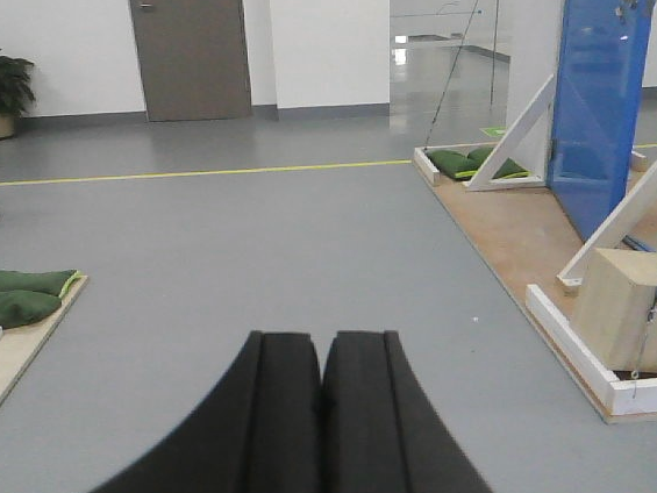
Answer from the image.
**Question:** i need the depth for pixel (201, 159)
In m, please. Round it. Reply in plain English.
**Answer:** About 3.8 meters from the camera.

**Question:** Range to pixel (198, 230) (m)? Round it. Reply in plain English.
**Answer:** Maybe 2.6 meters.

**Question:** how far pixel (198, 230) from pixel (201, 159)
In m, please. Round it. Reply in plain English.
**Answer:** Looks like 1.3 meters.

